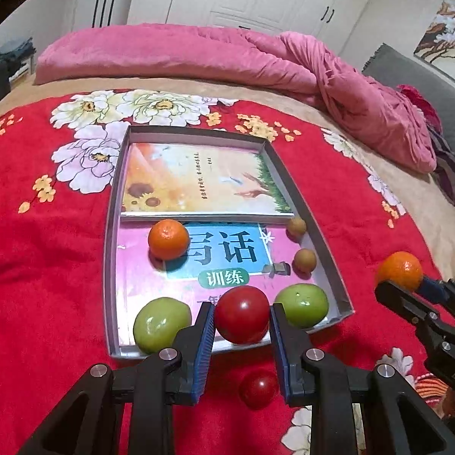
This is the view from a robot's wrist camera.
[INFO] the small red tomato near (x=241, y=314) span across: 2.7 centimeters
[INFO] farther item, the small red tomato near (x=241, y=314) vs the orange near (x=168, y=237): the orange
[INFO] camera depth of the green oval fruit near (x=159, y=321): 14.8 centimeters
